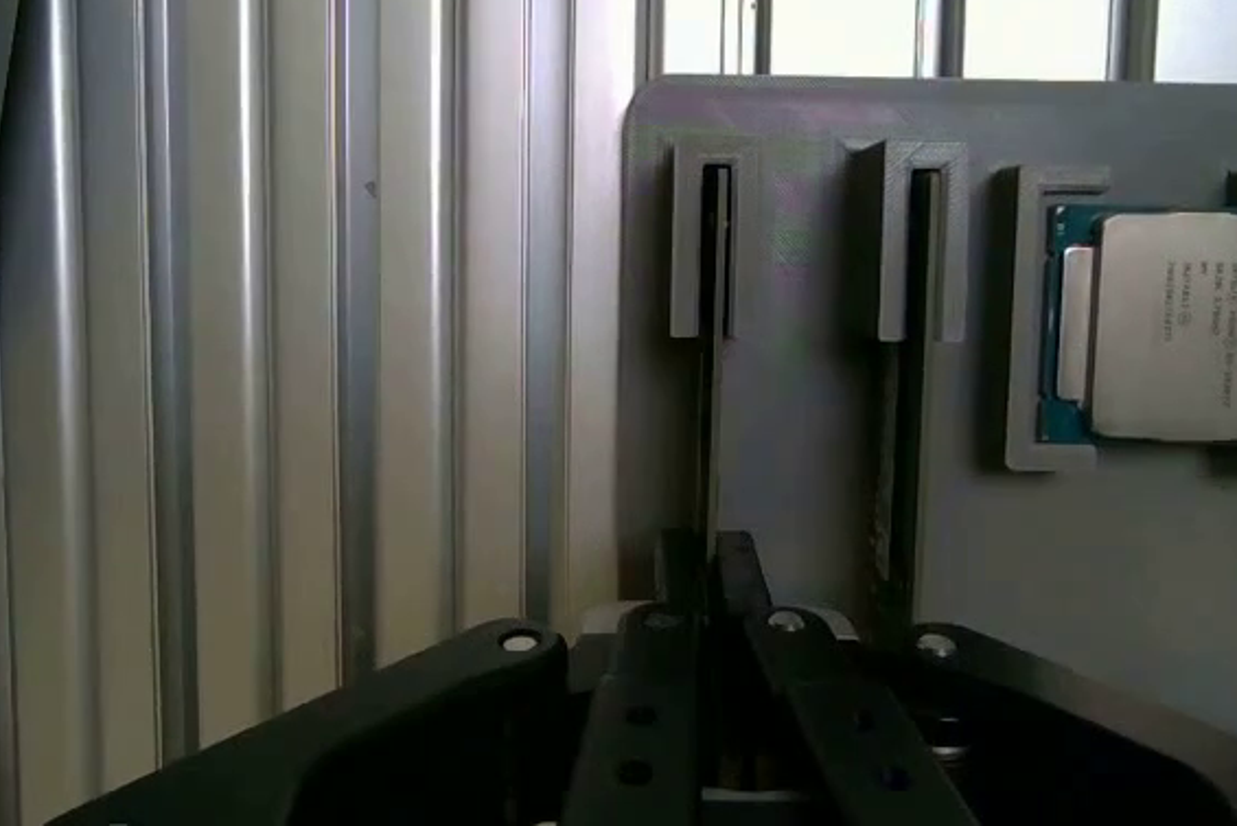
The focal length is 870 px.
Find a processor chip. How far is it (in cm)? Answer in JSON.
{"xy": [1196, 316], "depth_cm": 15.7}
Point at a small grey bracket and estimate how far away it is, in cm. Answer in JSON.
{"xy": [1036, 185], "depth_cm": 15.9}
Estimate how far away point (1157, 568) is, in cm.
17.4
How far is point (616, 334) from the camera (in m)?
0.178
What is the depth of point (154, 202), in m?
0.180
